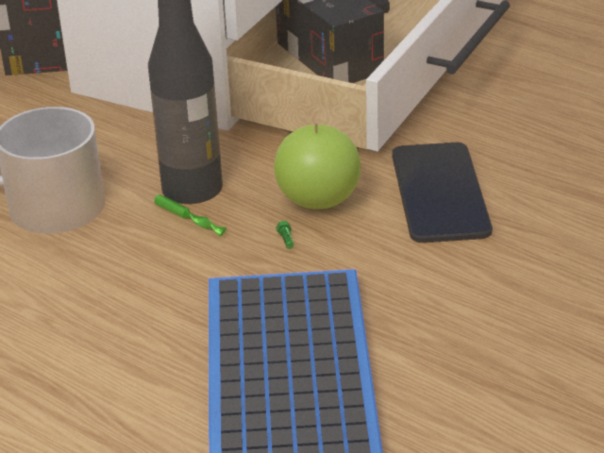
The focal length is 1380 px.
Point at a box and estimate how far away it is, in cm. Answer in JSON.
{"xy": [333, 36], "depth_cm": 143.4}
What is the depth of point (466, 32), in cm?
153.2
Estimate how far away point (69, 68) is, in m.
1.491
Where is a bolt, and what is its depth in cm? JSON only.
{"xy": [285, 233], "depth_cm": 126.6}
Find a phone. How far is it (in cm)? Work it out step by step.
Pixel: (441, 192)
Edge pixels: (402, 201), (479, 183)
Size in the image = sqrt((479 - 402)^2 + (201 - 183)^2) = 79 px
Actual size: about 7.8 cm
Depth = focal length * actual size / size in the image = 1380 * 7.8 / 79 = 136.3 cm
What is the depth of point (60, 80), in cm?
153.1
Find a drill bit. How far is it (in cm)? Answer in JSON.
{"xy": [187, 214], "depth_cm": 129.9}
